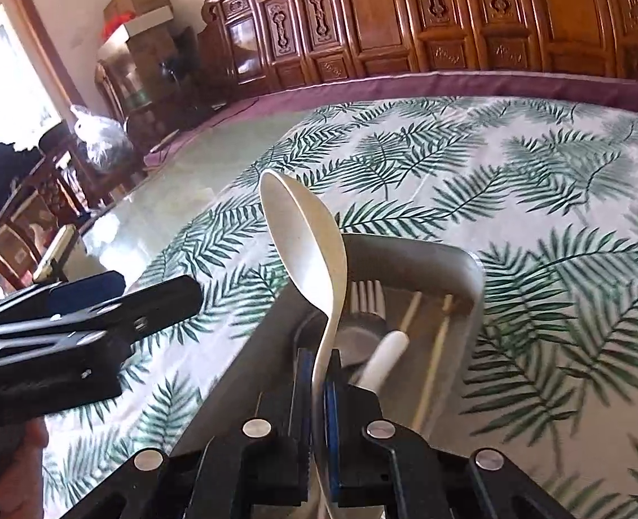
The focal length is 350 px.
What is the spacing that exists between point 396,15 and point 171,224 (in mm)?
1088

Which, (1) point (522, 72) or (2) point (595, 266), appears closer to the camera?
(2) point (595, 266)

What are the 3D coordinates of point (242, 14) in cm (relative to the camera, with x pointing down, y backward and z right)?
(-119.0, -134.9, -36.6)

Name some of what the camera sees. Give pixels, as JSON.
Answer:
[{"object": "white plastic ladle", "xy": [306, 244]}]

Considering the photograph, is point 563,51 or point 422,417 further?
point 563,51

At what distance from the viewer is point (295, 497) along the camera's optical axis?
0.212 ft

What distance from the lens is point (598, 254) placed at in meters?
0.215

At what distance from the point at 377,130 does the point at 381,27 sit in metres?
0.877

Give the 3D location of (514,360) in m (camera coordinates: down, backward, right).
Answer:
(0.063, -0.189, 0.125)

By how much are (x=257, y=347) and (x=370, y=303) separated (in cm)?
8.6

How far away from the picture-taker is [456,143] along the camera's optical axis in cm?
40.0

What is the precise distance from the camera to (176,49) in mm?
1589

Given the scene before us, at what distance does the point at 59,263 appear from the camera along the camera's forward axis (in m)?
0.473

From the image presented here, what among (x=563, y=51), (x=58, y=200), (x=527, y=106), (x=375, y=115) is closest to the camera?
(x=527, y=106)

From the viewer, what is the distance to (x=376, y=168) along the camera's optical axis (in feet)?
1.363

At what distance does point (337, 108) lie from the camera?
0.635 m

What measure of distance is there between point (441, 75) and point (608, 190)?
89.2cm

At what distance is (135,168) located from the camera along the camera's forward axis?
61.30 inches
